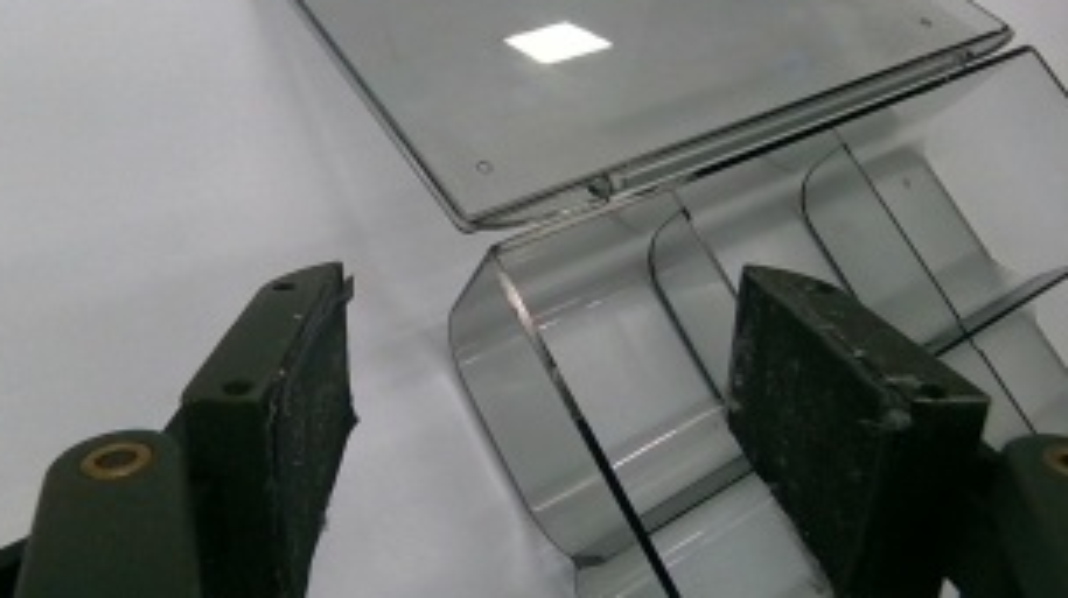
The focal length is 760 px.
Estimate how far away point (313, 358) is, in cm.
8.9
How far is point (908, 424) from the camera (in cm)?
7.0
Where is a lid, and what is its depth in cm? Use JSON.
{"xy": [586, 40], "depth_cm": 22.8}
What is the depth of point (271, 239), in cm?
18.0
